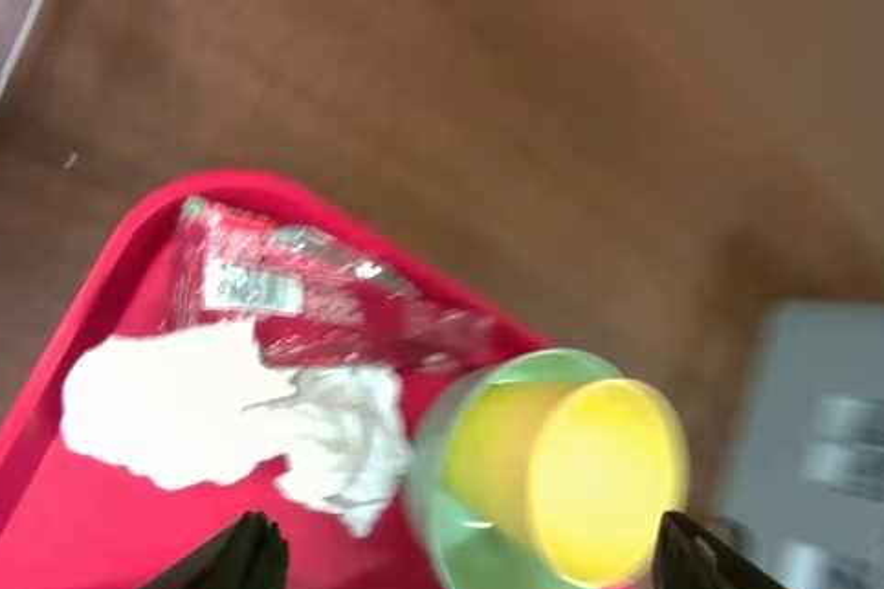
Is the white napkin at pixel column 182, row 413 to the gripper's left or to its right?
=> Left.
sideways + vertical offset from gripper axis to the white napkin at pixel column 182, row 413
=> Left: 93mm, down: 36mm.
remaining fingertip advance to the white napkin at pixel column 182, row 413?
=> 90mm.
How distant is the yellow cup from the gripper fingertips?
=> 133mm.
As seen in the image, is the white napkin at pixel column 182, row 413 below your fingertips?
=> No.
